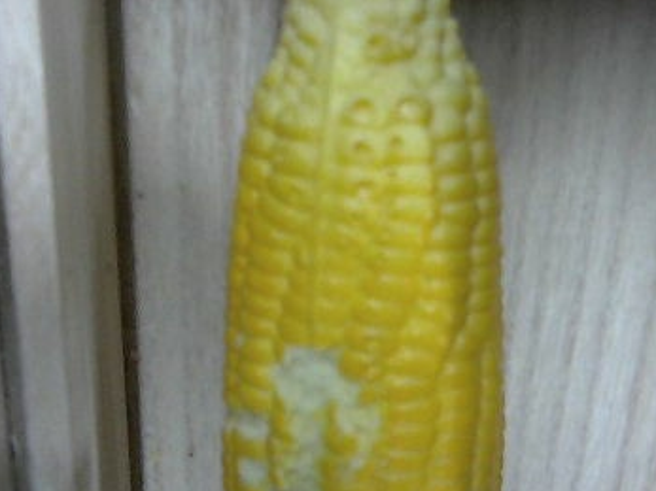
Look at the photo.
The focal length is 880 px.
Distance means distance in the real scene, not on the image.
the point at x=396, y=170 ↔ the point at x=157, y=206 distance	6.0 centimetres
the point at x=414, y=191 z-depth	12.0 centimetres
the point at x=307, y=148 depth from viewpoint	12.1 centimetres
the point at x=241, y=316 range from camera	13.3 centimetres
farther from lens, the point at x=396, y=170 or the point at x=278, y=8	the point at x=278, y=8
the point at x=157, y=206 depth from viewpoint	16.3 centimetres
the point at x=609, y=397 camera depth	18.3 centimetres
